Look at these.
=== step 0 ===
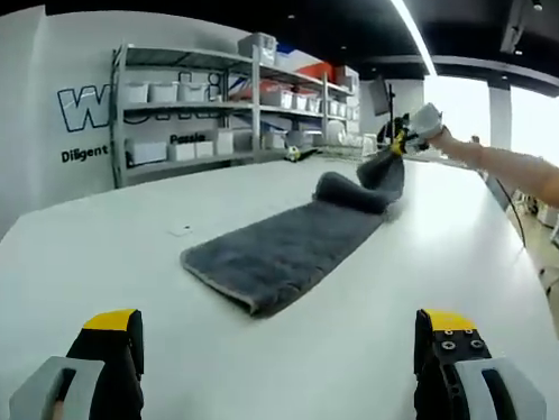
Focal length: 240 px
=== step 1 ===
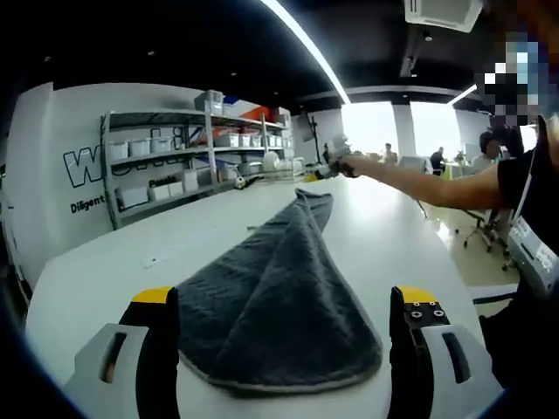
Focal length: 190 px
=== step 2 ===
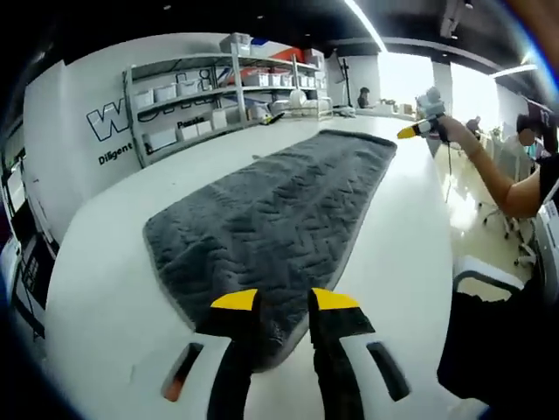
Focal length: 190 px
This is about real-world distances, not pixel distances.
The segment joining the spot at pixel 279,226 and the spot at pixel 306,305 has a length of 0.1 m.
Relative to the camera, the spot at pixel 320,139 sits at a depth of 0.6 m.
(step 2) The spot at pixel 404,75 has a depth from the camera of 3.7 m.
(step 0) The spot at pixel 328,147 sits 1.4 m from the camera.
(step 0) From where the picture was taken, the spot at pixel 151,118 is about 2.2 m away.
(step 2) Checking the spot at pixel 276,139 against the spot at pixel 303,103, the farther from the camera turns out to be the spot at pixel 303,103.
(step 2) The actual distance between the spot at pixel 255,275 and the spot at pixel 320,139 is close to 0.6 m.
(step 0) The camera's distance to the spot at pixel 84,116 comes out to 1.6 m.
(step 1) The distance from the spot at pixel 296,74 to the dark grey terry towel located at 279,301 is 4.6 m.
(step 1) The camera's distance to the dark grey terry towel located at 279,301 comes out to 0.2 m.
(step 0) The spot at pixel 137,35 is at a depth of 1.8 m.
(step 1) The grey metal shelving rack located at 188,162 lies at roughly 2.7 m from the camera.
